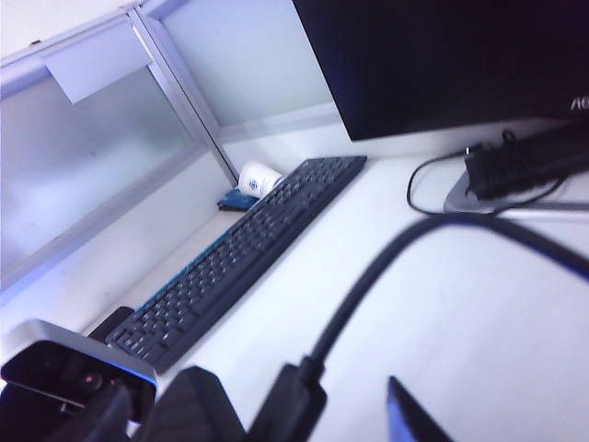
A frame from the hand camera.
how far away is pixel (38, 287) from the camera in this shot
708 millimeters.

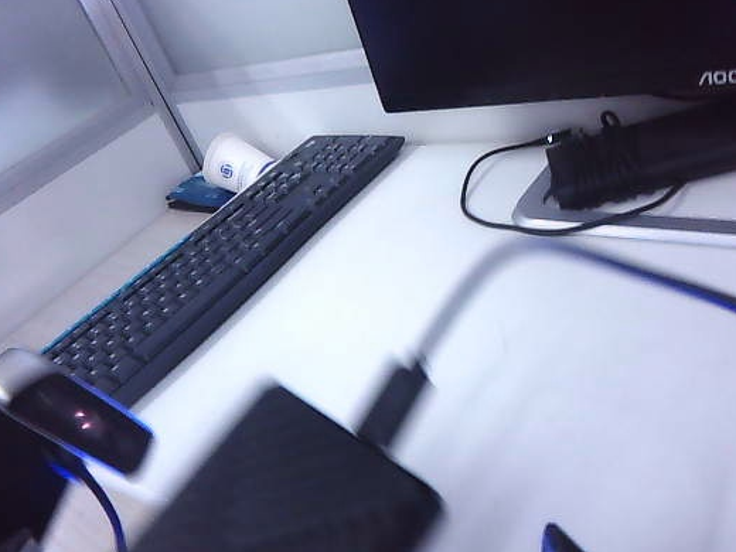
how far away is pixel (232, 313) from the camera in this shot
547 millimeters.

